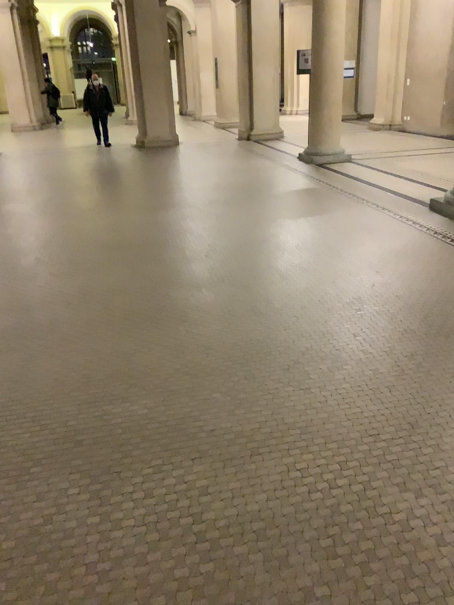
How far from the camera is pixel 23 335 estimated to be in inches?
122

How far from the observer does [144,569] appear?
60.8 inches

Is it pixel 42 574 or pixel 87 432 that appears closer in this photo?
pixel 42 574

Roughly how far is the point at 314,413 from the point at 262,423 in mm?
244

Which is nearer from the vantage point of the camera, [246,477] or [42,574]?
[42,574]

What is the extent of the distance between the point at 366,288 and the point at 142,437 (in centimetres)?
204

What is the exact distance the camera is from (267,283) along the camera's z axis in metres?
3.68

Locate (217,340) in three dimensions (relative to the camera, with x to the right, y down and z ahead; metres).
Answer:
(-0.05, 0.26, 2.94)

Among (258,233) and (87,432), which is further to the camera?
(258,233)

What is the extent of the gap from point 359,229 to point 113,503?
3.77 metres

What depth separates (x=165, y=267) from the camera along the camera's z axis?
4070mm

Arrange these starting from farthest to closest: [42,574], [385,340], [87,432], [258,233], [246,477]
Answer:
[258,233] > [385,340] > [87,432] > [246,477] > [42,574]

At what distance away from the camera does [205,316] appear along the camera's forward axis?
323 centimetres

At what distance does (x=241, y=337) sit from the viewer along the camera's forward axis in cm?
295

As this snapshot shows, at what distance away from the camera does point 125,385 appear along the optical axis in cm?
254

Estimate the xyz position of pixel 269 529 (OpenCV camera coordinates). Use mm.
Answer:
(146, 781, 1680)

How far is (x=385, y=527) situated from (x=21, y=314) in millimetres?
2651

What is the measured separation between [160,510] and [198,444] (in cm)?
37

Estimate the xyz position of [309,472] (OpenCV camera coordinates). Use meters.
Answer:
(0.32, 0.67, 1.92)

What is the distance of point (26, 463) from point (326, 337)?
1692 mm

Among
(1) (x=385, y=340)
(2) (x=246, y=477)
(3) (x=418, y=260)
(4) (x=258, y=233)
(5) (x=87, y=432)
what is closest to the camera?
(2) (x=246, y=477)

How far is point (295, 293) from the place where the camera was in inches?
138

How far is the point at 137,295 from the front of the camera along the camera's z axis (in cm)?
359
